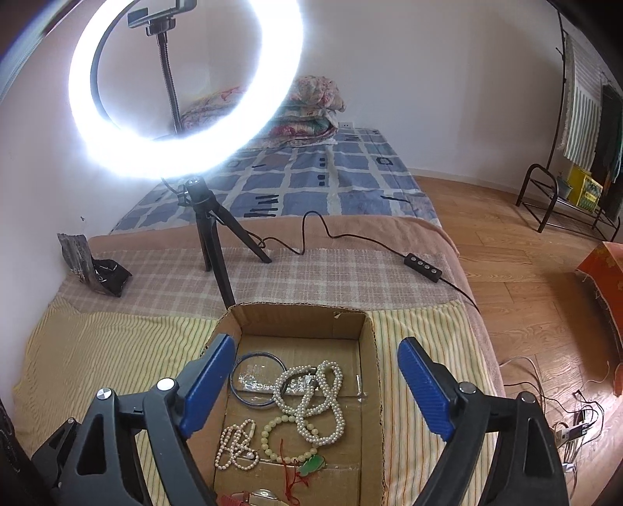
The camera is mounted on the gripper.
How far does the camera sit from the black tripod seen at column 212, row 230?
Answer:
around 28.2 cm
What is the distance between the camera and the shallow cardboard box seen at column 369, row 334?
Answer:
around 24.0 cm
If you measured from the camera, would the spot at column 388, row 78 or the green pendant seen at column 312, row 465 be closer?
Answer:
the green pendant seen at column 312, row 465
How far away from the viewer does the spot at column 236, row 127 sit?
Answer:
around 18.8 cm
